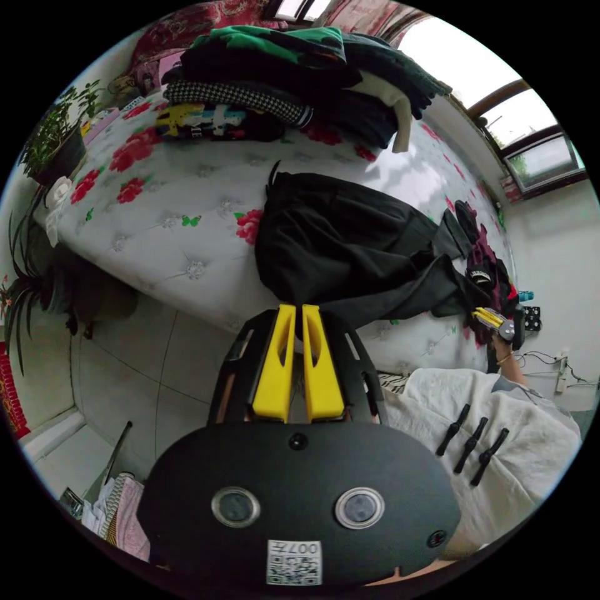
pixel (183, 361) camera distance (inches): 44.3
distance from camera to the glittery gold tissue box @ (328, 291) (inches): glittery gold tissue box not visible
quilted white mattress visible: Y
